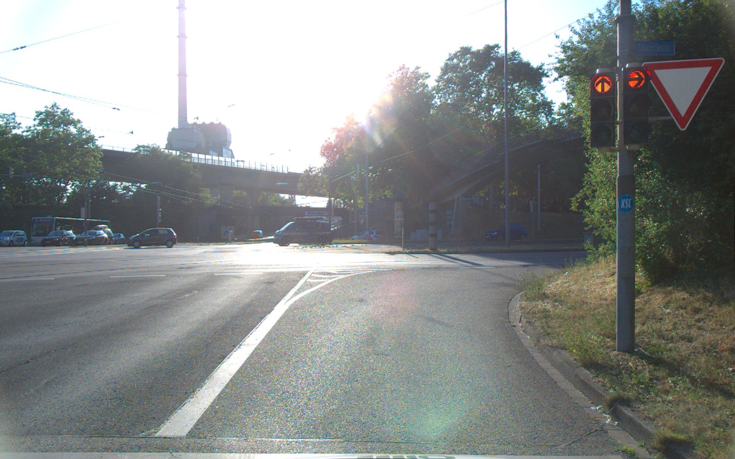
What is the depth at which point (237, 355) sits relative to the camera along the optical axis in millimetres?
7168

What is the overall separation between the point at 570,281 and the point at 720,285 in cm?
538

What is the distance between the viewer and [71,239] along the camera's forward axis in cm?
5938

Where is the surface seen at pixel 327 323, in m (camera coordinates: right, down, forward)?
(-0.71, 1.44, 9.54)

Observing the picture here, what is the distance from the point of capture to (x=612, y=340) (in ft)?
24.8

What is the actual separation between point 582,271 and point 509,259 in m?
10.5

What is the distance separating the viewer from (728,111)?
28.5 feet

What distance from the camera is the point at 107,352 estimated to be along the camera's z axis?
7434mm

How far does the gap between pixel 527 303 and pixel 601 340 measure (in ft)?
15.1

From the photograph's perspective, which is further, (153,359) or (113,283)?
(113,283)

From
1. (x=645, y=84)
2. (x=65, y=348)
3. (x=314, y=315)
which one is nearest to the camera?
(x=645, y=84)

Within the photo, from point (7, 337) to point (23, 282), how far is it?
30.0 feet

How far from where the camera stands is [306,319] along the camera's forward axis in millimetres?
9897

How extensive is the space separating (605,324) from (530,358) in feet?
4.20

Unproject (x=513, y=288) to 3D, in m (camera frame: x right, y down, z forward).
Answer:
(3.47, 1.49, 15.29)

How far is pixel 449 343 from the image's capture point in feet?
26.7

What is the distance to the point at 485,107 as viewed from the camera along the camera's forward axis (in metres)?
73.6

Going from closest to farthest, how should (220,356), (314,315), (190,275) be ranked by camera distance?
1. (220,356)
2. (314,315)
3. (190,275)

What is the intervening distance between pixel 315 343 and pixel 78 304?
6118mm

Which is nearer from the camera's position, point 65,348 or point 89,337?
point 65,348

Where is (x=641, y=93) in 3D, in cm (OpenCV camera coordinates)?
(291, -137, 671)

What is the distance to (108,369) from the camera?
262 inches
